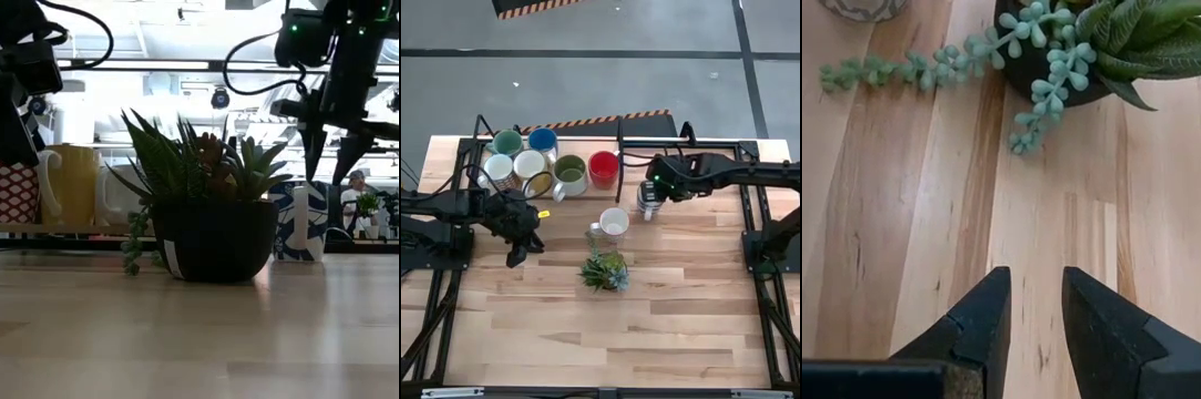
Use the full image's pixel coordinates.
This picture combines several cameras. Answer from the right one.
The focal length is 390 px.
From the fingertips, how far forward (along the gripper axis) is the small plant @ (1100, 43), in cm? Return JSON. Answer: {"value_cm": 11.5}
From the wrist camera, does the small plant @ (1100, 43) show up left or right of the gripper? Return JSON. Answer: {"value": "right"}
